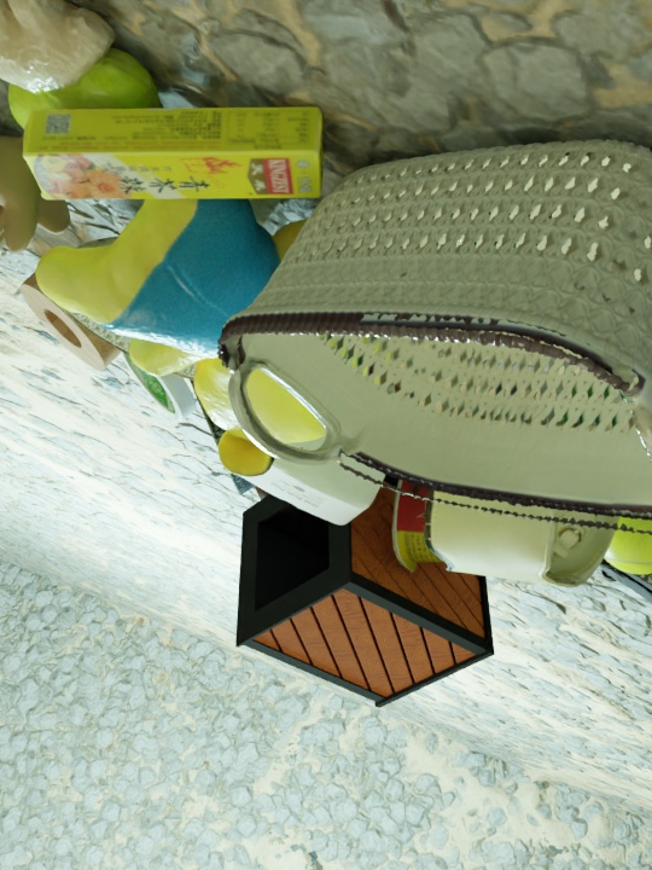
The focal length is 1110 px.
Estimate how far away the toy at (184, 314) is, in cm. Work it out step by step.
Edges: (42, 258), (318, 446)
True span ≈ 19.8 cm
Apparent span = √((318 - 42)² + (446 - 258)²) = 334 px
Depth = focal length × true span / apparent span = 1110 × 19.8 / 334 = 65.8 cm
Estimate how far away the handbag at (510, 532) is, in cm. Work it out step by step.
Edges: (427, 529), (604, 555)
True span ≈ 12.5 cm
Apparent span = √((604 - 427)² + (555 - 529)²) = 179 px
Depth = focal length × true span / apparent span = 1110 × 12.5 / 179 = 77.5 cm
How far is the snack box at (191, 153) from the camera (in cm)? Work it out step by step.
Edges: (23, 155), (322, 152)
True span ≈ 15.2 cm
Apparent span = √((322 - 23)² + (155 - 152)²) = 299 px
Depth = focal length × true span / apparent span = 1110 × 15.2 / 299 = 56.4 cm
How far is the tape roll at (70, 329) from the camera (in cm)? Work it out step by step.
Edges: (21, 286), (110, 364)
True span ≈ 9.6 cm
Apparent span = √((110 - 21)² + (364 - 286)²) = 118 px
Depth = focal length × true span / apparent span = 1110 × 9.6 / 118 = 90.3 cm
